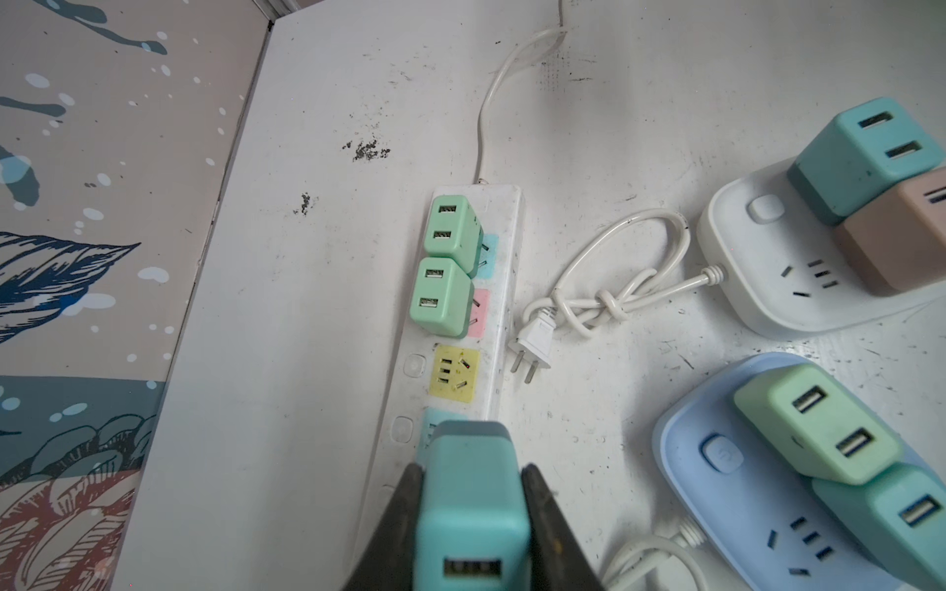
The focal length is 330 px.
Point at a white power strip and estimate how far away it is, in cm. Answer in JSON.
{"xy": [793, 290], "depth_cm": 18.7}
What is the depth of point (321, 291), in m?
0.33
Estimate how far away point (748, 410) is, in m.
0.16
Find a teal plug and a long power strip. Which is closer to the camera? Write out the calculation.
Teal plug: pixel (474, 530), depth: about 6.8 cm
Long power strip: pixel (419, 405), depth: about 23.5 cm
Compare the depths: 6.8 < 23.5
Closer: teal plug
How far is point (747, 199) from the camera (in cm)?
20.7
